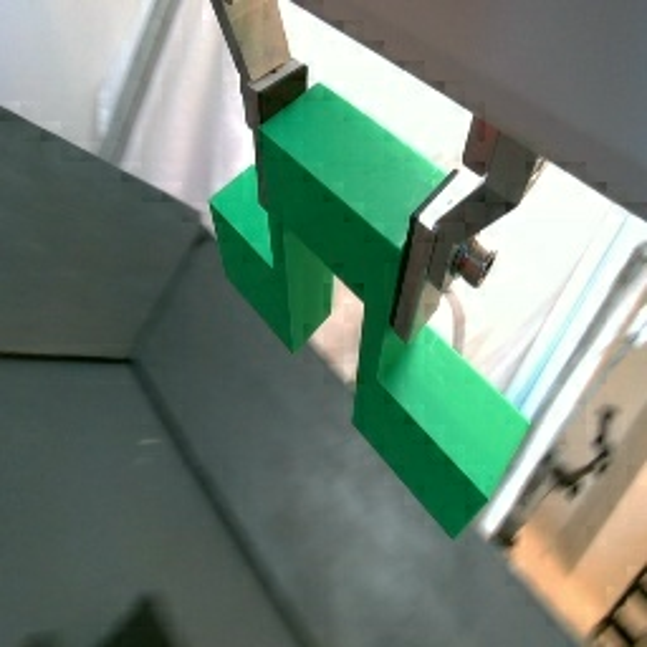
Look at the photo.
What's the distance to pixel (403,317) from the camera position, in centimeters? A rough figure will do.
12 centimeters from the camera.

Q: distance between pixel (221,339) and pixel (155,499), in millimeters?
202 millimeters

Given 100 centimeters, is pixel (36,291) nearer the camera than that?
Yes

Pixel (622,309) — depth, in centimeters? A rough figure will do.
Pixel (622,309) sits about 44 centimeters away.

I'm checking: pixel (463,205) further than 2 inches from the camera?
Yes

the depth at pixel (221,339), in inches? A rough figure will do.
Somewhere near 22 inches.

